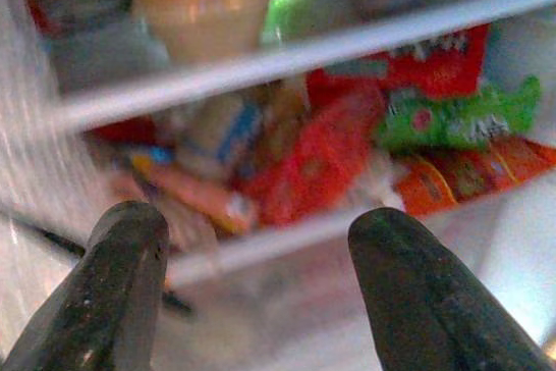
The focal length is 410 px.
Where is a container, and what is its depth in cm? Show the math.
Location: (208, 14)
Edges: (148, 23), (267, 8)
Size in the image = sqrt((267 - 148)^2 + (23 - 8)^2) = 120 px
Physical size: about 9.4 cm
Depth = focal length * physical size / size in the image = 410 * 9.4 / 120 = 32.1 cm
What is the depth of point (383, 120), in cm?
42.9
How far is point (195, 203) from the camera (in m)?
0.451
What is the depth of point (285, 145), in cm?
45.5
